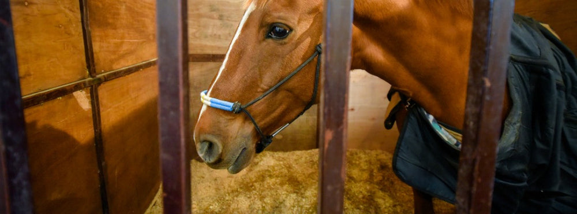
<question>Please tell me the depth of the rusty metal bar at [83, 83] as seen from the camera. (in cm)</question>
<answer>152.1 cm.</answer>
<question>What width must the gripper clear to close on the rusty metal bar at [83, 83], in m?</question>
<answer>The rusty metal bar at [83, 83]: about 0.033 m.</answer>
